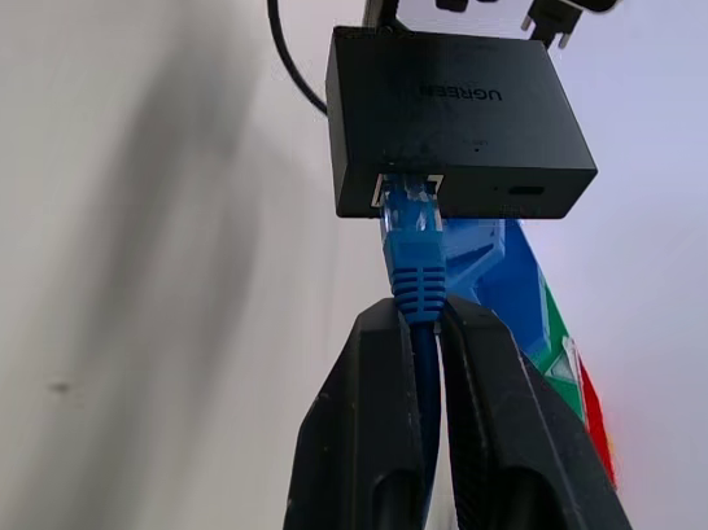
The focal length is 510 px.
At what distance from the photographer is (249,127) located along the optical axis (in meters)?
0.304

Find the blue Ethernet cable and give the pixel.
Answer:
(414, 259)

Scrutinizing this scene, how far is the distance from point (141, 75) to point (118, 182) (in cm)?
6.3

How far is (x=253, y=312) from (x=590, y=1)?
19.3 centimetres

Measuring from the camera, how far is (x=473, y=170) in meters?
0.122

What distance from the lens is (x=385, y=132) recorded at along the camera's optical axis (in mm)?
122

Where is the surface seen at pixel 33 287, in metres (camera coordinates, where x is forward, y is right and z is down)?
(0.164, -0.102, 0.007)

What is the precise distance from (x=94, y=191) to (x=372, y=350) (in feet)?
0.532

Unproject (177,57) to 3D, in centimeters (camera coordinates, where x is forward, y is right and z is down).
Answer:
(26.5, -9.1, -10.7)

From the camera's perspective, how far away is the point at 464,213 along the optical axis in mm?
133

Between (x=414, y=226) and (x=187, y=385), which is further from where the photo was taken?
(x=187, y=385)

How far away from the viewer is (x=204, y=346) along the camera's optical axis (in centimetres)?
22.1

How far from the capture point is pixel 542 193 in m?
0.130

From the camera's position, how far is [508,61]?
152mm

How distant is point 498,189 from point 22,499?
15.7 centimetres

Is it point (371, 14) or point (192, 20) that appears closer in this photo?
point (371, 14)

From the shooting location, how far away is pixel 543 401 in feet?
0.221

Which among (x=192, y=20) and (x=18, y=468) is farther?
(x=192, y=20)
